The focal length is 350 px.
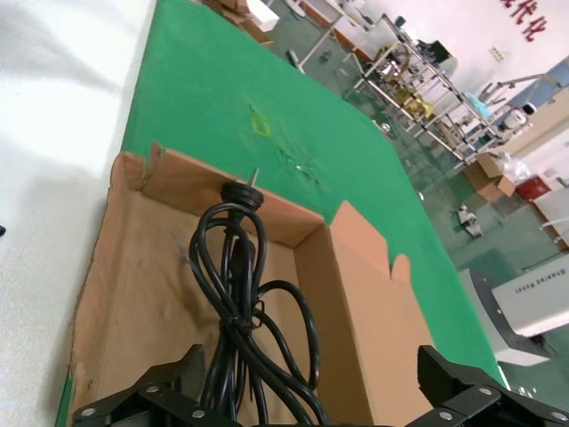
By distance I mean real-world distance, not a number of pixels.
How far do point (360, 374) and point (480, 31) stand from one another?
583.5 cm

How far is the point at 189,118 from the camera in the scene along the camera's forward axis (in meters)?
0.41

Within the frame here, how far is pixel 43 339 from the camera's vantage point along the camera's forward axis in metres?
0.20

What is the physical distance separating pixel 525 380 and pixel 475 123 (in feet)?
12.42

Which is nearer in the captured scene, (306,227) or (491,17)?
(306,227)

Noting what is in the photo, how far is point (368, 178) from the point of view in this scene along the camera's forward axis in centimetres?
64.8

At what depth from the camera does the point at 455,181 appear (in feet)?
14.59

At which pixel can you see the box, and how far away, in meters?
(133,266), 0.257 meters

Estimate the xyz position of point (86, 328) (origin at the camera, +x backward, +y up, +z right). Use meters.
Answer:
(-0.177, -0.058, -0.103)

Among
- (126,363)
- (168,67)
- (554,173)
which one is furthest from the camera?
(554,173)

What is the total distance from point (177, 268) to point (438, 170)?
4.48 metres

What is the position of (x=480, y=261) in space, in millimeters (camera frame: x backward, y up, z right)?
(-3288, -432, 1844)

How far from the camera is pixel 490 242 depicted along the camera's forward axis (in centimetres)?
380.0

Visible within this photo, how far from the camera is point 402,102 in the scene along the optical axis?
14.036 ft

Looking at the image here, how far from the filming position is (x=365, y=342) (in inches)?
12.04

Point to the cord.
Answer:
[236, 286]

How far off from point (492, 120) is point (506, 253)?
2.11 m

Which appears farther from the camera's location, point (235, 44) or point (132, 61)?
point (235, 44)

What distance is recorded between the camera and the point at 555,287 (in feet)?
6.21
